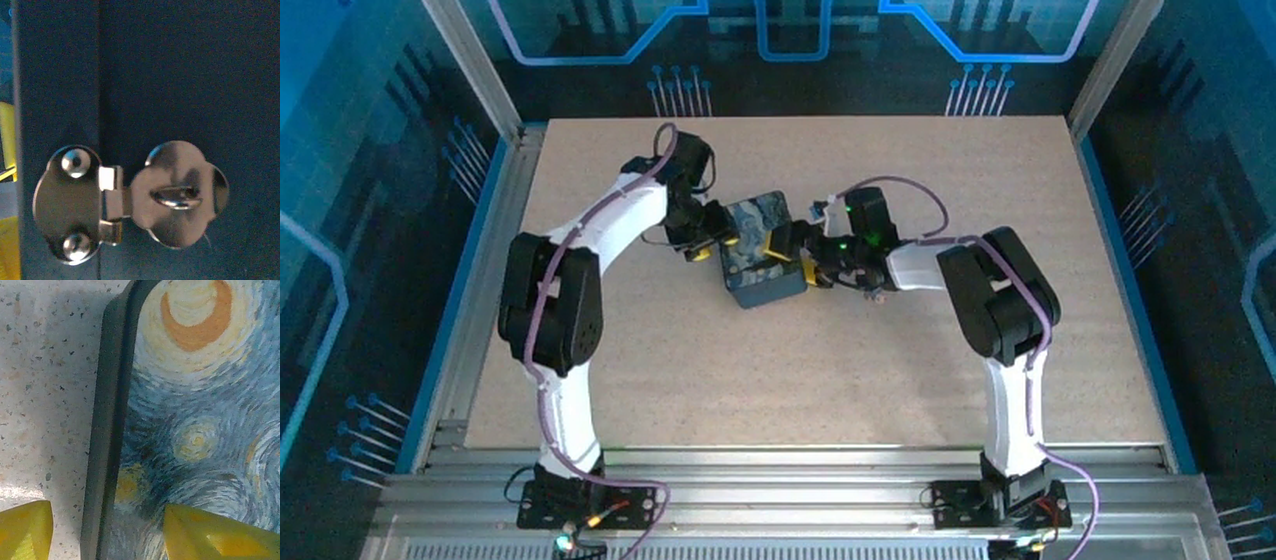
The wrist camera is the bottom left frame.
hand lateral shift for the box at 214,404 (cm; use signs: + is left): -3.3
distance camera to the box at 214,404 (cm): 8.3
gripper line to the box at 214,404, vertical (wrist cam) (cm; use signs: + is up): +3.9
